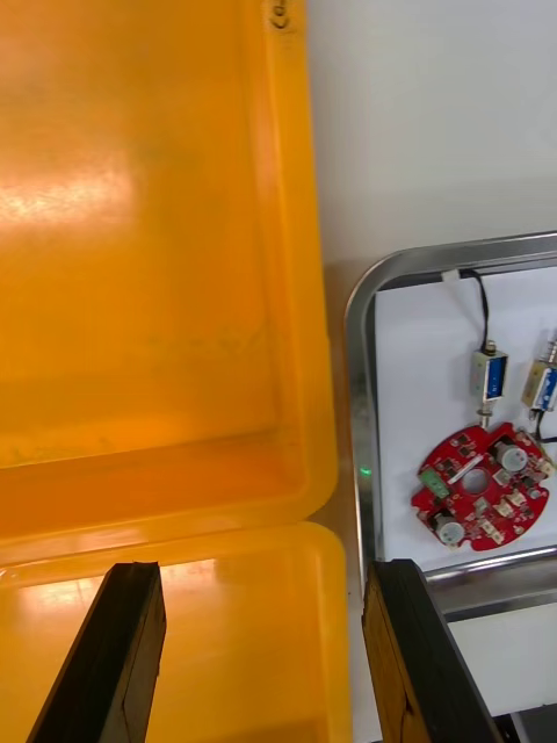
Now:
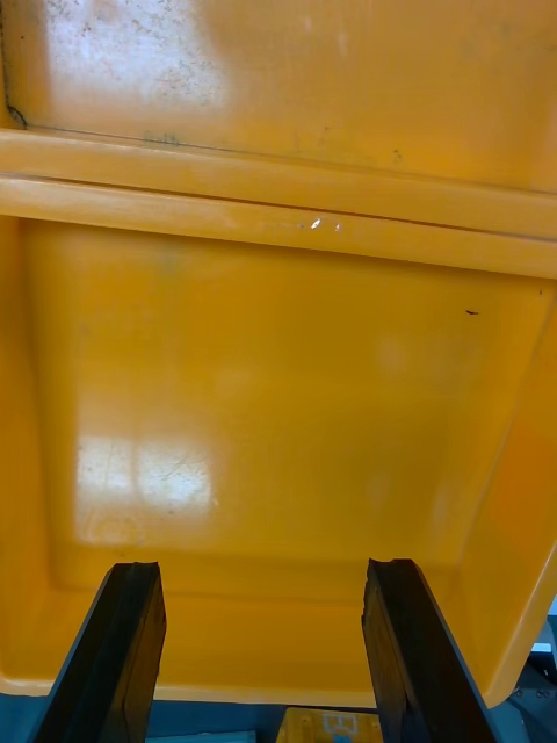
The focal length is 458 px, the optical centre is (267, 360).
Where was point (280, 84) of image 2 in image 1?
out of view
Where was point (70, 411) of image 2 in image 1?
out of view
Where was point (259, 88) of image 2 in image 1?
out of view
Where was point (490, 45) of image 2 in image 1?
[144, 353]
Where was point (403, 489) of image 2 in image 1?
[230, 673]
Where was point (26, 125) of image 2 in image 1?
out of view
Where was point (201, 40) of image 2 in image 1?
out of view
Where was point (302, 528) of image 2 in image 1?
[155, 726]
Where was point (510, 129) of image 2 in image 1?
[189, 401]
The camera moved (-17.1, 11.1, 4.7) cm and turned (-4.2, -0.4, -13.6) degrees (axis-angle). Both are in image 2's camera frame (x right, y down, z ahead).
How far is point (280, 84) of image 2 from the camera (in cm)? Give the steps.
Match in image 1: out of view, so can't triangulate
Depth by eye ≈ 22.1 cm
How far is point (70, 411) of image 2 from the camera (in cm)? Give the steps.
Match in image 1: out of view, so can't triangulate
Depth by eye ≈ 28.6 cm
